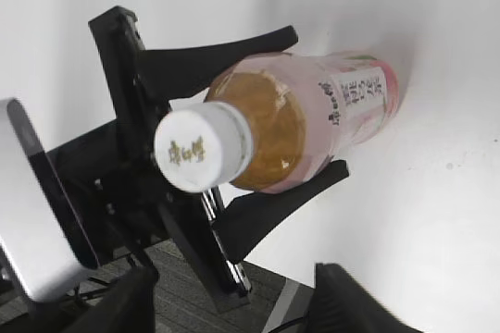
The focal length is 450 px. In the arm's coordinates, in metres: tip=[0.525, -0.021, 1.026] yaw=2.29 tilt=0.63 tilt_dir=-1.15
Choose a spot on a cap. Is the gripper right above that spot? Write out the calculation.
Cap: pixel (202, 146)
Spot straight below the gripper: (430, 165)
Offset right in the image ≈ -0.036 m
Offset up in the image ≈ 0.034 m
Image right, in the arm's axes = (cos(yaw), sin(yaw)) = (cos(2.29), sin(2.29)) = (-0.659, 0.752)
Image up, in the arm's axes = (-sin(yaw), cos(yaw)) = (-0.752, -0.659)
Move = offset right × image right + offset up × image up = -0.036 × (-0.659, 0.752) + 0.034 × (-0.752, -0.659) = (-0.002, -0.049) m
New position = tip + move = (0.525, -0.021) + (-0.002, -0.049) = (0.523, -0.070) m
Distance to move = √((-0.002)² + (-0.049)²) = 0.049 m
Lined up (within 0.02 m)? 0.049 ≥ 0.02, so no
